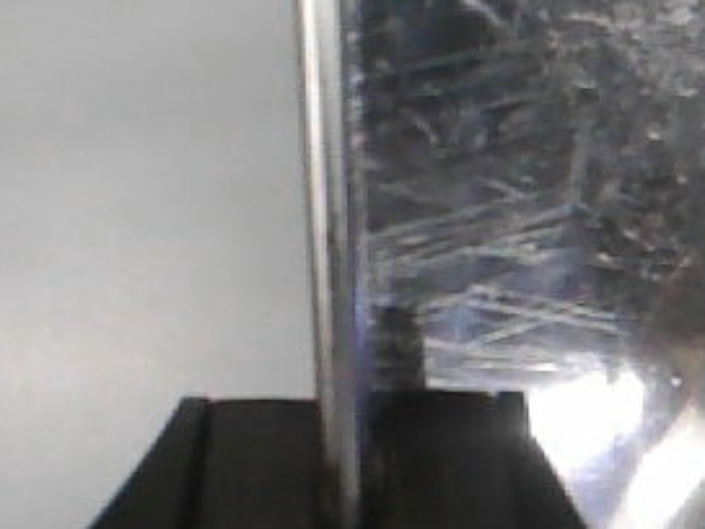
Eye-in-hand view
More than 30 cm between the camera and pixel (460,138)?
nope

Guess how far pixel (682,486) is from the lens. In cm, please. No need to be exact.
Roughly 17 cm from the viewpoint.

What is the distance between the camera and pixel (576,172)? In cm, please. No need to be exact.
About 15 cm from the camera.

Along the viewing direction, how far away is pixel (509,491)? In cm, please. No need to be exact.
About 10 cm.

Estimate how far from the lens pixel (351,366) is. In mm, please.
Its depth is about 108 mm.

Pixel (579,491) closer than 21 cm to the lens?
yep

